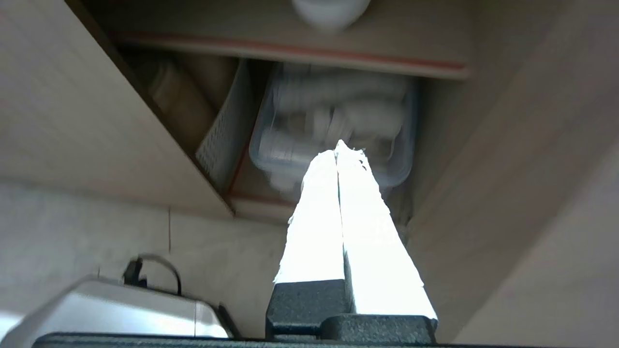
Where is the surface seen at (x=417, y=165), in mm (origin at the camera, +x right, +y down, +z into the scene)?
(206, -19, 596)

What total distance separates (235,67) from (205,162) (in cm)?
24.1

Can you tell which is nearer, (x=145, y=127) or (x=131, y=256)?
(x=145, y=127)

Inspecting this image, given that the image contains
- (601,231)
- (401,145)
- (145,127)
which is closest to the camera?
(601,231)

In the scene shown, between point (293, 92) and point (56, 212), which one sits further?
point (56, 212)

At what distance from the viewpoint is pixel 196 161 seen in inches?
21.01

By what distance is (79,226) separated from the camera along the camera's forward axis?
0.849m

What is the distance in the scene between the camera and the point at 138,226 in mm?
841

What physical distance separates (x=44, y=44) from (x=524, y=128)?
457mm

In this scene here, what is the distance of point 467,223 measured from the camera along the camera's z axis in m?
0.338

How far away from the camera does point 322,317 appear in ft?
0.221

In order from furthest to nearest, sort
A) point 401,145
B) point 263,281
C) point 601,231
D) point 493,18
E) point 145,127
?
point 263,281, point 401,145, point 145,127, point 493,18, point 601,231

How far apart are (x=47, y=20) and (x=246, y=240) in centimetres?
61.9

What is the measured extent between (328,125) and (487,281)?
402mm

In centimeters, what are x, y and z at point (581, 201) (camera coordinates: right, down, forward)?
(15.8, 1.5, 17.7)

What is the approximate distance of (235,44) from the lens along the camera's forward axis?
1.435 feet

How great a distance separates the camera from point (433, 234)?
45.6cm

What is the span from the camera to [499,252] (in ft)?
0.881

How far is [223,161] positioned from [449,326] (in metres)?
0.569

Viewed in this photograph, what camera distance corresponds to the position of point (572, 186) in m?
0.184

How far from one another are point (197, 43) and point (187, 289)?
1.932 ft

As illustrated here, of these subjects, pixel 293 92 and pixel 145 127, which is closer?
pixel 145 127

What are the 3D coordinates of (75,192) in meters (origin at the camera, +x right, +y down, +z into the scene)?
(-0.688, 0.050, 0.900)
